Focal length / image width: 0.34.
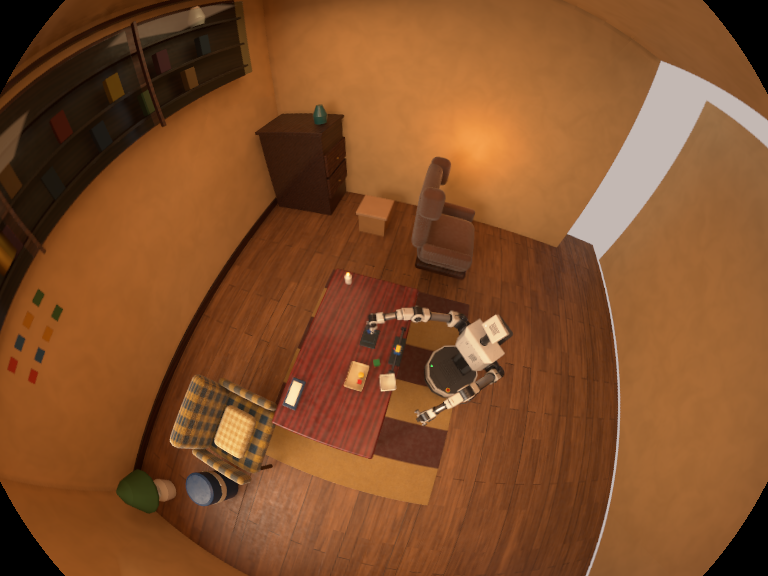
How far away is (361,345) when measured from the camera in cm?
216.1

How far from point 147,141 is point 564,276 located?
5905mm

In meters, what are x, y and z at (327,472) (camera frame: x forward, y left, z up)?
(2.151, 0.580, -1.895)

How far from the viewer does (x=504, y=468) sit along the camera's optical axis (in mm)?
2184

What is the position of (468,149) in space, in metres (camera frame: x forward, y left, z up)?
(3.150, -1.187, 1.945)

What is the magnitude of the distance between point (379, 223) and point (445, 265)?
3.925ft

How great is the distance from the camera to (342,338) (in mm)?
2194

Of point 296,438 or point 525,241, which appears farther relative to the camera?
point 525,241

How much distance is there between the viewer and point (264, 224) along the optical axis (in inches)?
155.70

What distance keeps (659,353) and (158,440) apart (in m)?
6.715

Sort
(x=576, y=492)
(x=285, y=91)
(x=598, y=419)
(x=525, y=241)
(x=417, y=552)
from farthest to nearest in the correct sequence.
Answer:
(x=525, y=241) > (x=285, y=91) > (x=598, y=419) > (x=576, y=492) > (x=417, y=552)

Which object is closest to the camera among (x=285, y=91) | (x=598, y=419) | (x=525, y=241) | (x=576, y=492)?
(x=576, y=492)

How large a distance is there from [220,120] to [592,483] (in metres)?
6.675

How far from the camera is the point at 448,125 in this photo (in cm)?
294.1

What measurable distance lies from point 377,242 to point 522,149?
252.7 centimetres

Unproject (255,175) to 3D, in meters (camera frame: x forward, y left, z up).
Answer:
(3.407, 1.986, 1.738)

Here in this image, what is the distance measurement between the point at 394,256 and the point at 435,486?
2.986 m

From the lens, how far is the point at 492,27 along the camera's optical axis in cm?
164.5

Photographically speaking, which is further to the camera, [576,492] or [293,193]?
[293,193]

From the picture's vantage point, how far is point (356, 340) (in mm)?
2191

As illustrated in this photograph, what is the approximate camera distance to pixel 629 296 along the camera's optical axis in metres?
2.886

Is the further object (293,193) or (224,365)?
(293,193)

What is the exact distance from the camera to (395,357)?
6.790 feet
